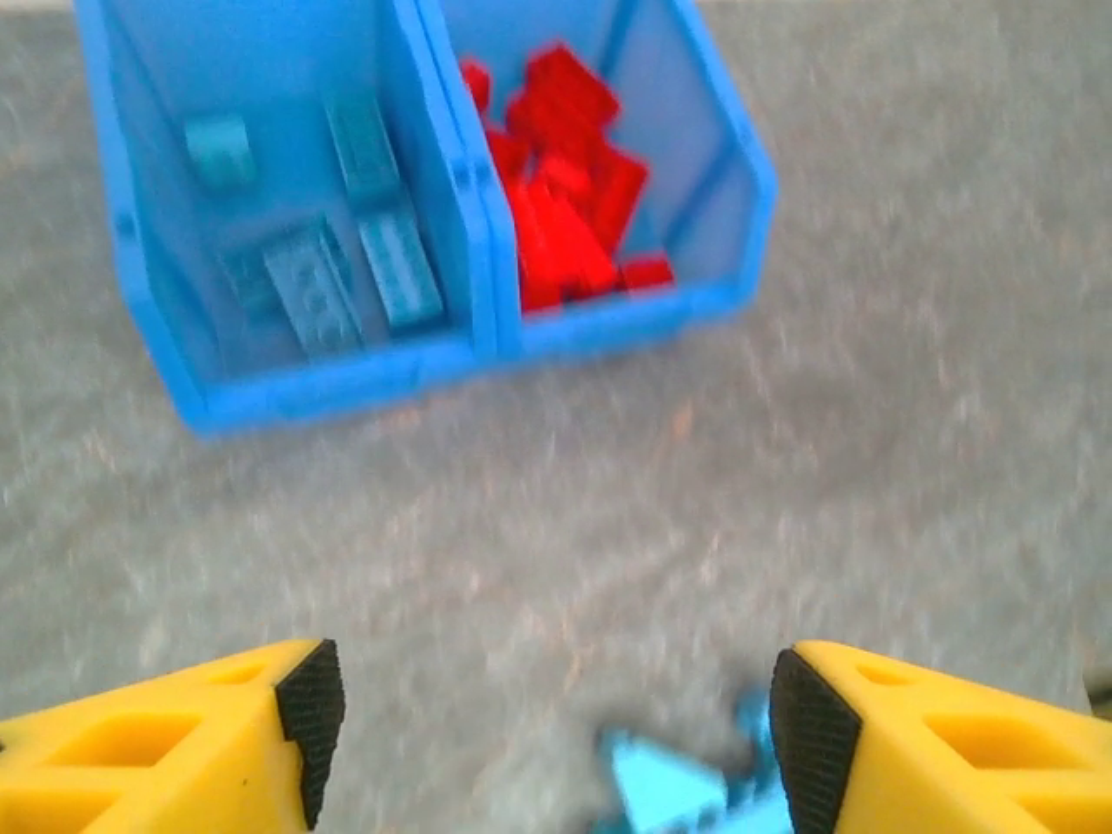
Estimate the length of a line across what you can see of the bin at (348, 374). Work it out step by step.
Actual size ~ 15.1 cm
Edges: (111, 223), (471, 167)
Apparent size = sqrt((471 - 111)**2 + (223 - 167)**2) = 364 px
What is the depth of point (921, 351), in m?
0.466
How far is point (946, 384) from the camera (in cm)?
46.1
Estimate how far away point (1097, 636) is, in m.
0.419
